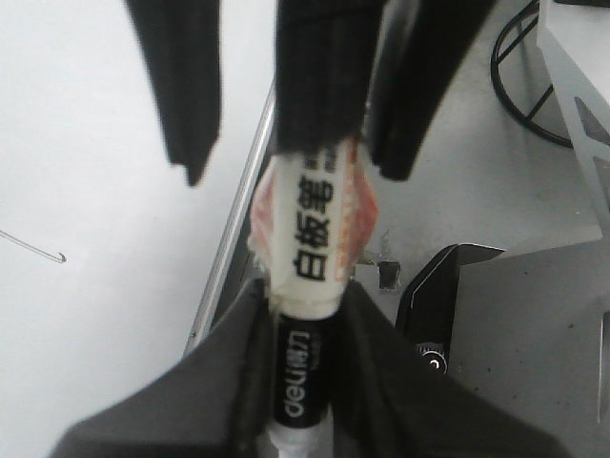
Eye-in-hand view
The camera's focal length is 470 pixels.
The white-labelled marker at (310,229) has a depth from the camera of 9.6 centimetres.
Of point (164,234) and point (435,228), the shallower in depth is point (164,234).
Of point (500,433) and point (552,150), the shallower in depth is point (500,433).
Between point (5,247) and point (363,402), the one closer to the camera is point (363,402).
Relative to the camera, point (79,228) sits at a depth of 33.3 centimetres.
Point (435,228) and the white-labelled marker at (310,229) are 118.8 centimetres apart.
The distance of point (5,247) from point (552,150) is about 132.1 centimetres.
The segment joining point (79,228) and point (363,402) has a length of 30.9 centimetres.
